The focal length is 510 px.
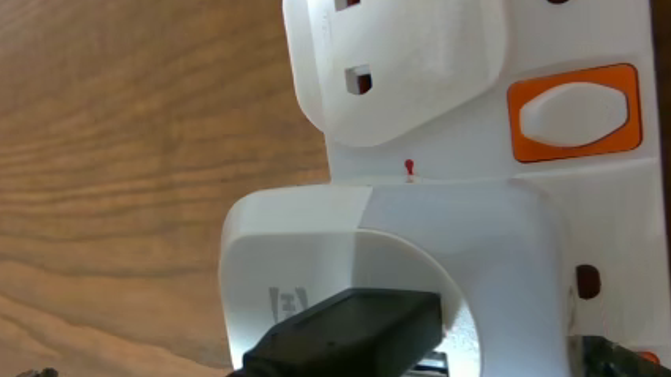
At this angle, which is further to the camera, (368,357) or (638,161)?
(638,161)

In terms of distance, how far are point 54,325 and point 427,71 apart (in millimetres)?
236

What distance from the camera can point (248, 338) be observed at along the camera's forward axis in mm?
100

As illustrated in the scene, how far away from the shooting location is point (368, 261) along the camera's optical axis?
0.272ft

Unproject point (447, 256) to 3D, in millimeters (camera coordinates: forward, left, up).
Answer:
(78, -17, -10)

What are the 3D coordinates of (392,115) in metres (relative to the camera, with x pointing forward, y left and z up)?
(0.111, -0.012, 0.015)

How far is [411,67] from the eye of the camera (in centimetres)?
10.7

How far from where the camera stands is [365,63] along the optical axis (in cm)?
11.2

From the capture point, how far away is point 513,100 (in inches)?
3.94

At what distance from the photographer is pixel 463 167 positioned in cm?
10.8

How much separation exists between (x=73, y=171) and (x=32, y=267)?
0.072 m

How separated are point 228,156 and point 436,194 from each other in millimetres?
101

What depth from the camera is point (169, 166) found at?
186mm

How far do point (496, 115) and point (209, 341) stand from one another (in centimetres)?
13.8

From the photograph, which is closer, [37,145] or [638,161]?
[638,161]

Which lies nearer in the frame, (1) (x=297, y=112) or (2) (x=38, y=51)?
(1) (x=297, y=112)

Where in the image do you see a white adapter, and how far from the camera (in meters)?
(512, 298), 0.078 meters

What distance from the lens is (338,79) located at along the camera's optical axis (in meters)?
0.115
